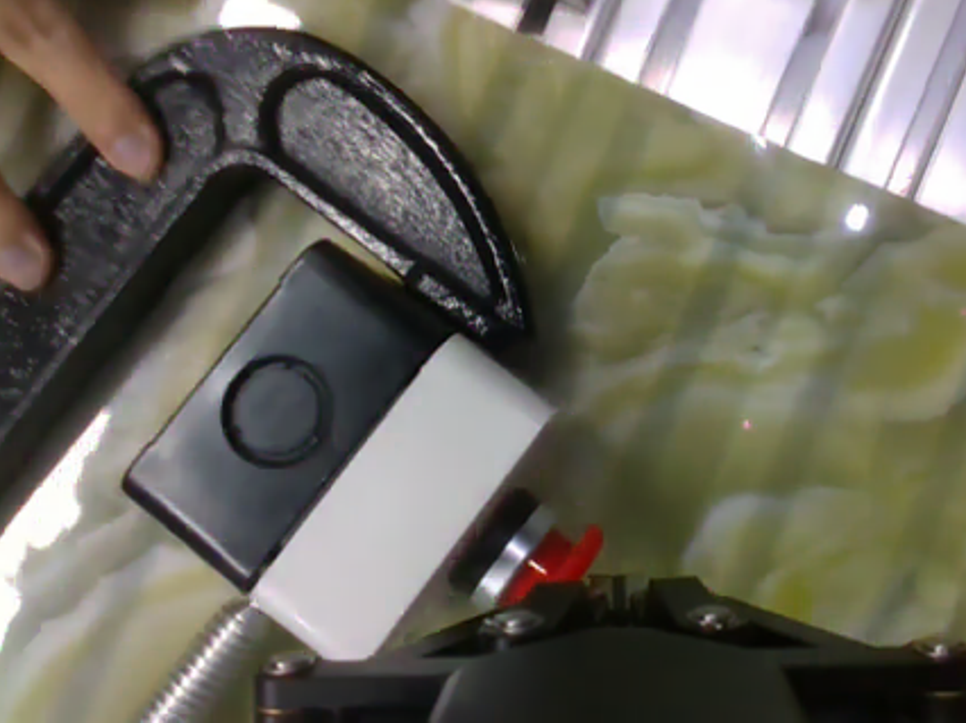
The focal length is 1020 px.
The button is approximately twenty-three millimetres in width.
